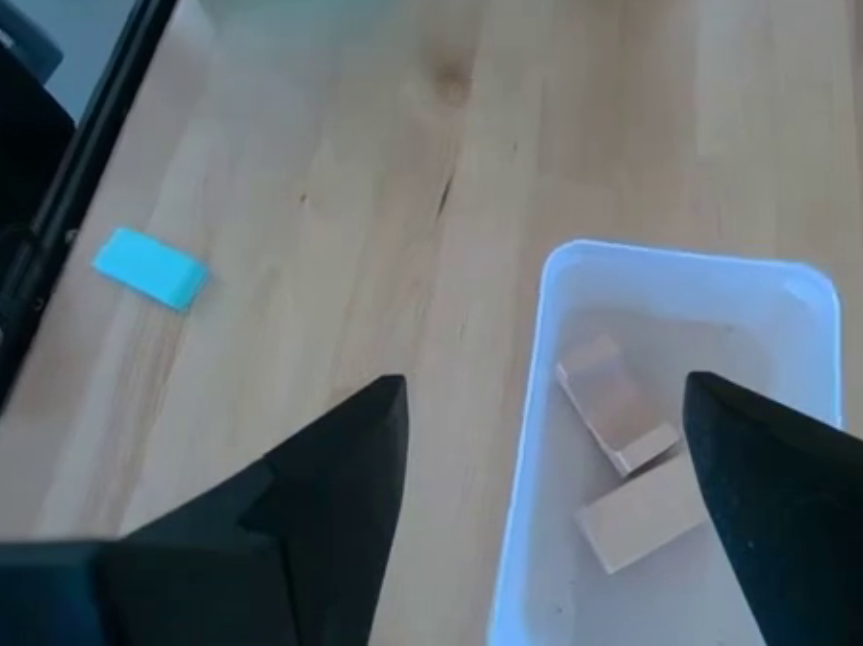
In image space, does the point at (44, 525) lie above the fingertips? no
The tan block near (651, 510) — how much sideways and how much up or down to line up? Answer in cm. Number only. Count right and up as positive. (5.9, -13.4)
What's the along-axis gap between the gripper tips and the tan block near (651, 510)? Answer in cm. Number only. 13.3
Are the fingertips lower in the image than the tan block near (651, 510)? no
